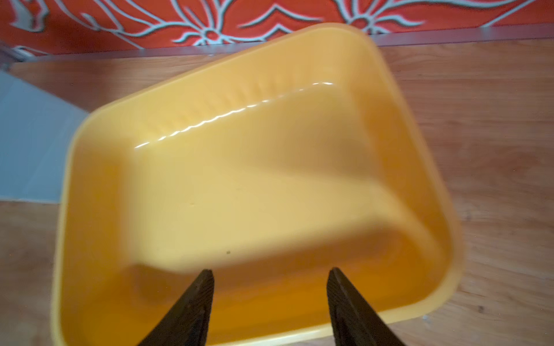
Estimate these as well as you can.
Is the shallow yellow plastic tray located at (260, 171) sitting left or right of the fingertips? left
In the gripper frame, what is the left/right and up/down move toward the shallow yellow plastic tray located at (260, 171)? left by 0.6 in, then down by 0.9 in
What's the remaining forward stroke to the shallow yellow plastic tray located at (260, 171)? 6.1 in
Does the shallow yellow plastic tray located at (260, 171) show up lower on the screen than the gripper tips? no
